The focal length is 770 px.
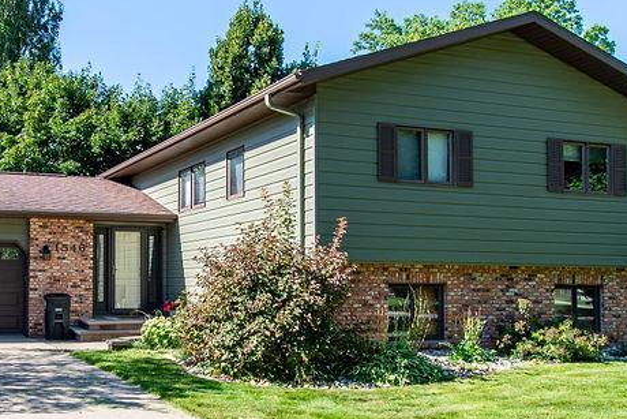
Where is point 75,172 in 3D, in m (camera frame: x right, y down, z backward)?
(-7.75, -1.22, -24.42)

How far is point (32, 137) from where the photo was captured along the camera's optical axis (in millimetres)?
24935

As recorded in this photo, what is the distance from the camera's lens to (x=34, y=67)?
29.8 m

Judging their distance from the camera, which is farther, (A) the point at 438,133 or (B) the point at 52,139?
(B) the point at 52,139

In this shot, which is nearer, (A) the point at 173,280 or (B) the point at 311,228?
(B) the point at 311,228

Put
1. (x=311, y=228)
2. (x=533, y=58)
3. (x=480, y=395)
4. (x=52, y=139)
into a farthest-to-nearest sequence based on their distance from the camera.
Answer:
(x=52, y=139)
(x=533, y=58)
(x=311, y=228)
(x=480, y=395)

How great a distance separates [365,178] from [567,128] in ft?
14.7

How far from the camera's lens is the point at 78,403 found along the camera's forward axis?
26.2ft

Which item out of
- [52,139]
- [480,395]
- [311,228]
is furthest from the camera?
[52,139]

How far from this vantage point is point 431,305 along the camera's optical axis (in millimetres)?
14109

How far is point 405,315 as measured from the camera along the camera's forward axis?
541 inches

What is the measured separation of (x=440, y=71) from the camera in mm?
14013

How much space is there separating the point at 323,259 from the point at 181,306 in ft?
8.78

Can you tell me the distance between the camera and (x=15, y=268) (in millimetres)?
16047

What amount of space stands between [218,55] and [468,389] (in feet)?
63.3

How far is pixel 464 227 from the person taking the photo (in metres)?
14.0

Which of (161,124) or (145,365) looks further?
(161,124)

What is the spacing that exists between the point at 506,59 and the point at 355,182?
3.90 meters

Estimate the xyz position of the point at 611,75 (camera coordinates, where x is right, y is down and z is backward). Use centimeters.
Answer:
(531, -240, -1553)

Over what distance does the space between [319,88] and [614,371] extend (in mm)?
6146

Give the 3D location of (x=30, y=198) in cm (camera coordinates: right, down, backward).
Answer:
(-637, -27, -1670)

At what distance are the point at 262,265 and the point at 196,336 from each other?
1519 millimetres

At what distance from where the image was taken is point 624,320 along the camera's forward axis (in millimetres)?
15965
